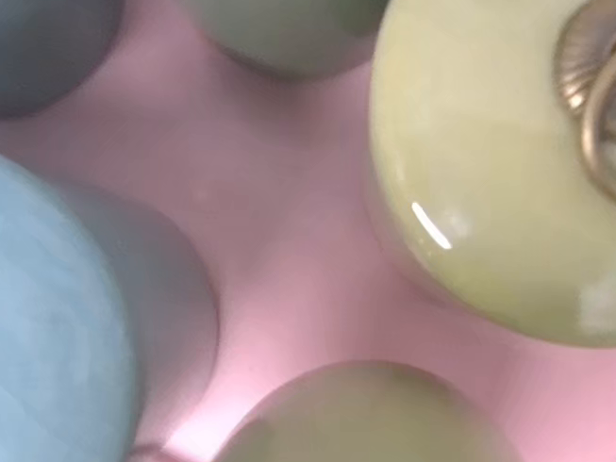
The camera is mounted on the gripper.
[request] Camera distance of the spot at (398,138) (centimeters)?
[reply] Relative to the camera, the spot at (398,138) sits at a depth of 10.9 cm.
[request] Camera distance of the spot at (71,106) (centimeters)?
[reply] Relative to the camera, the spot at (71,106) sits at a depth of 20.2 cm.
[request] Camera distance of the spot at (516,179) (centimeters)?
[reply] Relative to the camera, the spot at (516,179) sits at a depth of 10.3 cm.
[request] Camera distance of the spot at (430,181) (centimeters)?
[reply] Relative to the camera, the spot at (430,181) sits at a depth of 10.7 cm.
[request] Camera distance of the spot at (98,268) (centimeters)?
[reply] Relative to the camera, the spot at (98,268) sits at a depth of 11.3 cm.
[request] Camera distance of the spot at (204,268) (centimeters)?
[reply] Relative to the camera, the spot at (204,268) sits at a depth of 19.6 cm.
